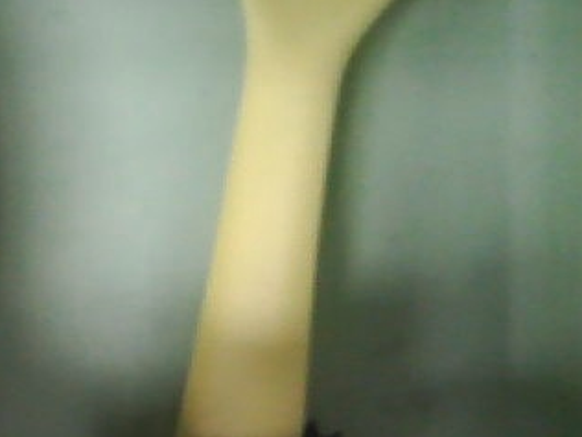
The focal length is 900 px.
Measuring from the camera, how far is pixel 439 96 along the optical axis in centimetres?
12.0

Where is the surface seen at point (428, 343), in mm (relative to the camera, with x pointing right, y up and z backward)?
(18, -17, -121)

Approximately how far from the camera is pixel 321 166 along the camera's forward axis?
116mm

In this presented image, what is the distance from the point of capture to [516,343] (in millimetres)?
121

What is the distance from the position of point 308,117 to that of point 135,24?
0.026m

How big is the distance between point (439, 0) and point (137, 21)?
0.039 metres

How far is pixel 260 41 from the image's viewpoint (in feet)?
0.377

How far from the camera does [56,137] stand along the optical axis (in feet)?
0.390

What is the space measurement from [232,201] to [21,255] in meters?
0.030

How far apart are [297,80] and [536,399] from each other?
2.01 inches

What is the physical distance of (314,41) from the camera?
0.374ft

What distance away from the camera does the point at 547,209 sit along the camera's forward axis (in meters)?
0.119

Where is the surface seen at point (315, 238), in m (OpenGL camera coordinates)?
(0.003, -0.003, -0.116)

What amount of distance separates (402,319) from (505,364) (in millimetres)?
14

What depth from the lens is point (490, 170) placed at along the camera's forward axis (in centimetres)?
12.1

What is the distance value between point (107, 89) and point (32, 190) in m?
0.017

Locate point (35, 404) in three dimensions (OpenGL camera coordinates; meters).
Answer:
(-0.035, -0.025, -0.120)

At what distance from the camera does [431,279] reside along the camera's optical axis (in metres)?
0.121
